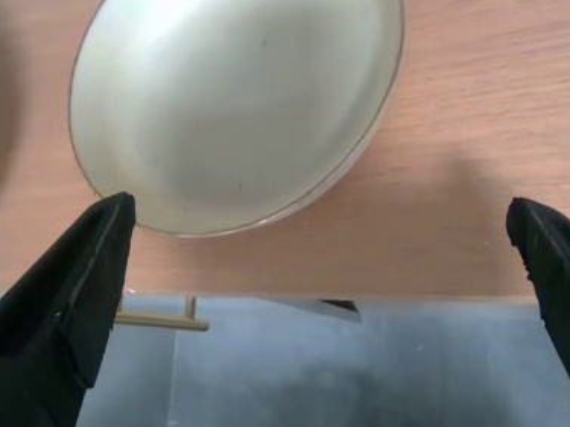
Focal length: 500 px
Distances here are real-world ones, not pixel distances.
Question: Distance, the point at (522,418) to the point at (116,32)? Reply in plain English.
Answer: Around 0.853 metres.

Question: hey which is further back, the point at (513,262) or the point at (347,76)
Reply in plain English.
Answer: The point at (347,76) is more distant.

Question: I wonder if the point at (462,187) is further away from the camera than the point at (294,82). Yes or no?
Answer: no

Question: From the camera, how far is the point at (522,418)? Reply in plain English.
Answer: About 0.801 metres from the camera.

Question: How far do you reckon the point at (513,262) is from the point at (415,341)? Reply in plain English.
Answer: The distance is about 0.769 metres.

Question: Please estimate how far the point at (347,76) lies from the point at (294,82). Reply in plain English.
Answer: 0.023 metres

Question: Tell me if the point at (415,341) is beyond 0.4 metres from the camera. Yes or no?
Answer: yes

